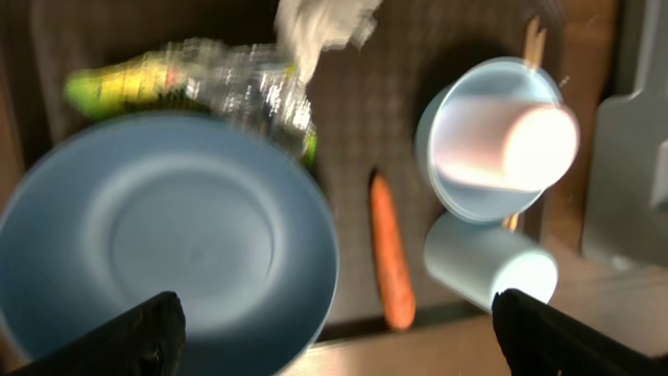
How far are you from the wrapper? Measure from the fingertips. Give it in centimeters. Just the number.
16.7
